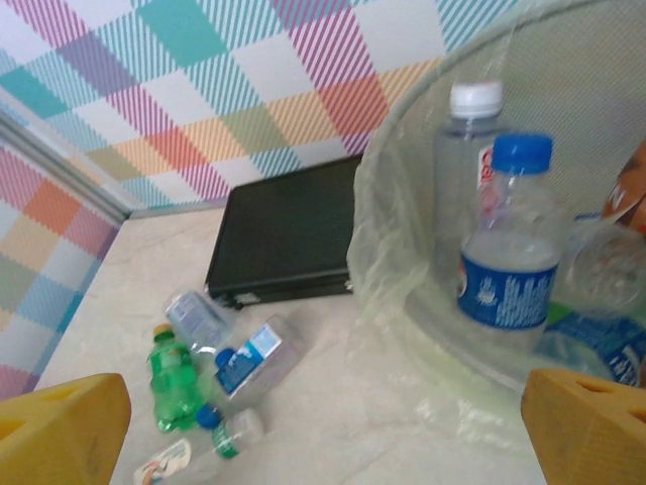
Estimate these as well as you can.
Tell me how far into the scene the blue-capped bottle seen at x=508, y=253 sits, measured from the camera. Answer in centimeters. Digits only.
23.1
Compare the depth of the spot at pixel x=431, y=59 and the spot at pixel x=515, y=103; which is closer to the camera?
spot at pixel x=515, y=103
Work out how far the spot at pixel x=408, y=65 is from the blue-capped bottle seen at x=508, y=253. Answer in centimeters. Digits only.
33.7
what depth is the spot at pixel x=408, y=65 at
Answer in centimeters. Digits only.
48.2
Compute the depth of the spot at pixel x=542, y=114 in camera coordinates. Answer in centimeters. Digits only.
30.3
